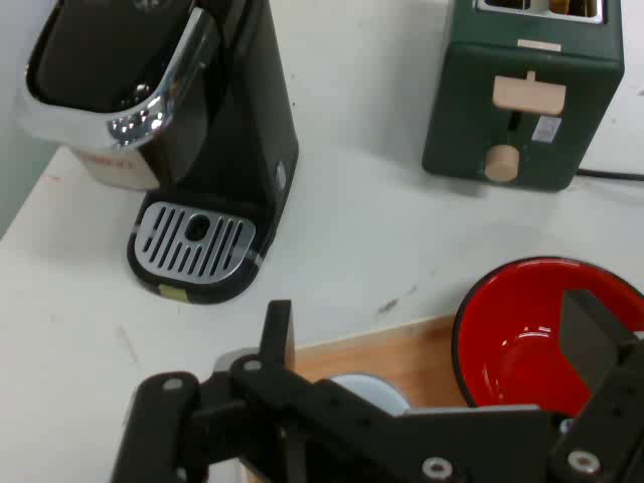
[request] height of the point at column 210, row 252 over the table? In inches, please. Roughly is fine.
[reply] 1 inch
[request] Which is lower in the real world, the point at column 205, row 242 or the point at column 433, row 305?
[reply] the point at column 433, row 305
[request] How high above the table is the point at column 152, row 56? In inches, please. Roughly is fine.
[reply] 9 inches
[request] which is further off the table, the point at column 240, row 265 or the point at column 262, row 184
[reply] the point at column 262, row 184
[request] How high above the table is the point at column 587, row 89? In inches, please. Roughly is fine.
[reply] 5 inches
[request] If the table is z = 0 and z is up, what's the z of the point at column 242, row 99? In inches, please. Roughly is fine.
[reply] 6 inches
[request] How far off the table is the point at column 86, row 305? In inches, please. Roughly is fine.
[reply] 0 inches
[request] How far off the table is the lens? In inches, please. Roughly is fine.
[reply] 19 inches
